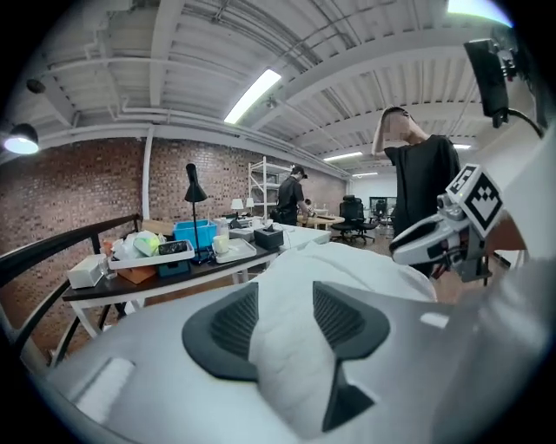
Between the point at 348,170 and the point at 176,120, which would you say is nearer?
the point at 176,120

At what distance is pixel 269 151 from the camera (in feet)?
11.05

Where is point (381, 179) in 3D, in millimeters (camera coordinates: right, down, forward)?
(4597, -1795, 5048)

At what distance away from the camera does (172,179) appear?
1.97m

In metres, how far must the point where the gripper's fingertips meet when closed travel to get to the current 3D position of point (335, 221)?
2.05

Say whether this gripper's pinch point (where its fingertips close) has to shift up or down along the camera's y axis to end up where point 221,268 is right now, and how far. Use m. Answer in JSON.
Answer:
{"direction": "down", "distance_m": 0.189}

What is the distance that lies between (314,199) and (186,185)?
4.21 meters

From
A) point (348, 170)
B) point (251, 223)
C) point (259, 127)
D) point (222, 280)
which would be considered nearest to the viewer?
point (251, 223)

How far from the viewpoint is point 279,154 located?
3608 millimetres

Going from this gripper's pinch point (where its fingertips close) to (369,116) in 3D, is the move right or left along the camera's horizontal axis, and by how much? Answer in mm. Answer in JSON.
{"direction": "right", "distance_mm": 1897}

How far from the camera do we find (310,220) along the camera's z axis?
6.667 ft

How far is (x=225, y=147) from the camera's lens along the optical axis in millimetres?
2605

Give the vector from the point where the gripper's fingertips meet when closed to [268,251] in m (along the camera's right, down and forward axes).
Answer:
(-0.084, 0.148, 0.676)

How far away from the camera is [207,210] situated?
97.18 inches

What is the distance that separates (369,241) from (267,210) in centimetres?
281.8

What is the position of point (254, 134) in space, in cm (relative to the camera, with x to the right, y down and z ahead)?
(-60.1, -186.3, 258.5)

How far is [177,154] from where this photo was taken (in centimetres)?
197.5

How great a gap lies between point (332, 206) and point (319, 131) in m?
3.72

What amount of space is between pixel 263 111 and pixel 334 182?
192.73 inches

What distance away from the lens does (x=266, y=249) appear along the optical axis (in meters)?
0.82

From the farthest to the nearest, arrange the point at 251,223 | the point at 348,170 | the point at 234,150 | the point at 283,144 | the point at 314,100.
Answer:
1. the point at 348,170
2. the point at 283,144
3. the point at 234,150
4. the point at 314,100
5. the point at 251,223

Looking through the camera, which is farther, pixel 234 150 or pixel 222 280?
pixel 234 150

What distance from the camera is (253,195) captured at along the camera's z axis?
314.1 cm

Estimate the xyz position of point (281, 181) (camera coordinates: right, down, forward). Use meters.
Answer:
(-0.009, -1.083, 3.719)

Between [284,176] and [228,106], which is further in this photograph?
[284,176]

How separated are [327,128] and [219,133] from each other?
2577 millimetres

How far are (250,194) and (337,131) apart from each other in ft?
8.62
